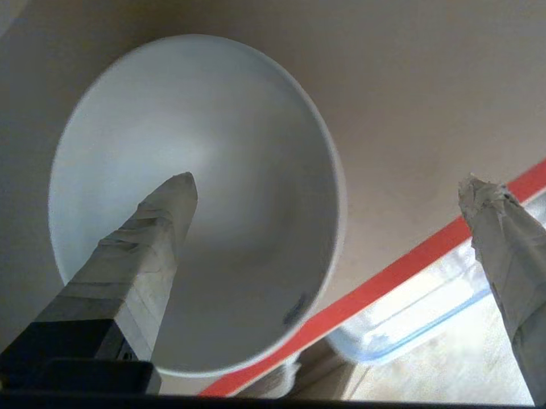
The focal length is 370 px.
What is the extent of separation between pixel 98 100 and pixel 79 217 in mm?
45

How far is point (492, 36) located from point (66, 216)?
0.582 feet

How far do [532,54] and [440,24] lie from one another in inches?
1.44

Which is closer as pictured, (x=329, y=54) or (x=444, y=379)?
(x=329, y=54)

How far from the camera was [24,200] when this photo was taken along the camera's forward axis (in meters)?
0.235

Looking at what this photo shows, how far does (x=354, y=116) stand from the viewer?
0.154 metres

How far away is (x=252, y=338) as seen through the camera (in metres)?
0.118

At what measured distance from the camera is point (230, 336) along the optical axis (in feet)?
0.408

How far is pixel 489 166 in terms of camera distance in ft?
0.449

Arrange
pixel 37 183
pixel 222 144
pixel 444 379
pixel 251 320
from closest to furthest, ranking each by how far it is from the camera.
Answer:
pixel 251 320
pixel 222 144
pixel 37 183
pixel 444 379

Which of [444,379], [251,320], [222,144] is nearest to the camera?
[251,320]

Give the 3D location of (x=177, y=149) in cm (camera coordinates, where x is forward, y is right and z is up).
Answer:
(15.4, -3.9, 2.3)

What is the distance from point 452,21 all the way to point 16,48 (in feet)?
0.839

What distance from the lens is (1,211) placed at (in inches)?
9.57

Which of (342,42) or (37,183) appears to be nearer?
(342,42)

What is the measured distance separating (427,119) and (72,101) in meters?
0.199

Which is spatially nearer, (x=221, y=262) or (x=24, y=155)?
(x=221, y=262)

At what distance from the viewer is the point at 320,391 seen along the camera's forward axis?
0.483 metres

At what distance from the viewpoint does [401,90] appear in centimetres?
14.7

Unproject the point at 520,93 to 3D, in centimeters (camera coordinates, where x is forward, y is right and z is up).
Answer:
(13.2, 9.6, 4.3)

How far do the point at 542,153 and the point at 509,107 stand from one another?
0.072 feet

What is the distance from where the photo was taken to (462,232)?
0.144 metres

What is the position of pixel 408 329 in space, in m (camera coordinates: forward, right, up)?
(0.329, 0.127, -0.117)
